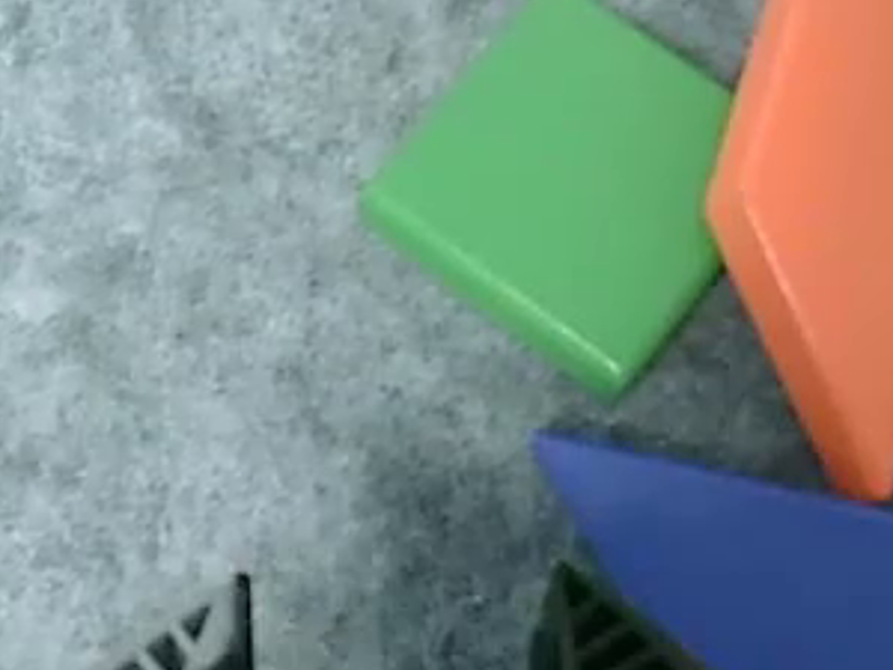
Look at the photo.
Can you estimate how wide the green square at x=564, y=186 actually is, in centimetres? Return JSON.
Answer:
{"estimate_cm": 3}
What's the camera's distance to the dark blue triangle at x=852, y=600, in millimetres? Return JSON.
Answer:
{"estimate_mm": 122}
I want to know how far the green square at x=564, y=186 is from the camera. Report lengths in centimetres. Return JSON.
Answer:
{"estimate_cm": 13}
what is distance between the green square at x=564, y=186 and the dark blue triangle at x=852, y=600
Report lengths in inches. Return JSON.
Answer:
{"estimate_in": 2}
